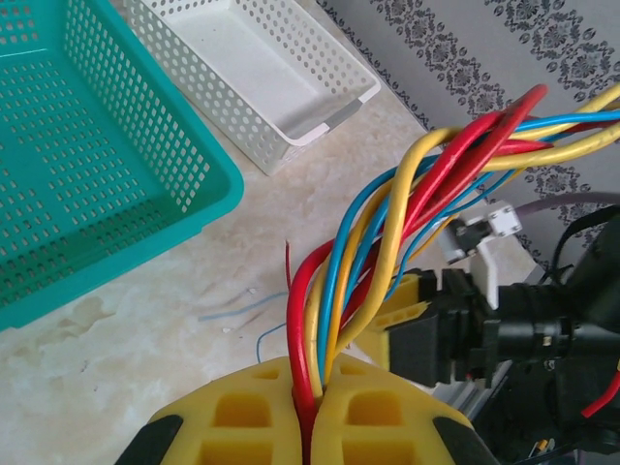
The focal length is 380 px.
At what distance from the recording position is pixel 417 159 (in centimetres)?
6.9

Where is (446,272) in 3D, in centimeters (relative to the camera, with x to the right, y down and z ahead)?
(11.5, 3.0, 30.7)

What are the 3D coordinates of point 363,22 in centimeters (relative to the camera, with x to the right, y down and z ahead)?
(12.0, -42.4, 75.2)

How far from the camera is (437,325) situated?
258mm

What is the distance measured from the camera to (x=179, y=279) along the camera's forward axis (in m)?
0.389

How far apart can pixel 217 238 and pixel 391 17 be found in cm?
56.2

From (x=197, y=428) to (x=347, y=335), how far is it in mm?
30

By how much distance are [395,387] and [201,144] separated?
1.042 feet

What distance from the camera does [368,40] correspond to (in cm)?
76.1

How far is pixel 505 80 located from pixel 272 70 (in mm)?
376

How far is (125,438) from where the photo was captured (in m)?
0.313

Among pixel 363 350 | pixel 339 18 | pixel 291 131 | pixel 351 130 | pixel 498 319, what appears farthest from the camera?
pixel 339 18

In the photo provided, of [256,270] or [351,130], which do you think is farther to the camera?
[351,130]

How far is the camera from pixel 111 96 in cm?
41.2

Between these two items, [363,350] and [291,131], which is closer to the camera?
[363,350]

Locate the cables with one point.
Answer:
[387,228]

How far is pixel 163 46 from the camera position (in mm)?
452

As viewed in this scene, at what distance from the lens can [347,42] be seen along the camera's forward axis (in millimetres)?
705
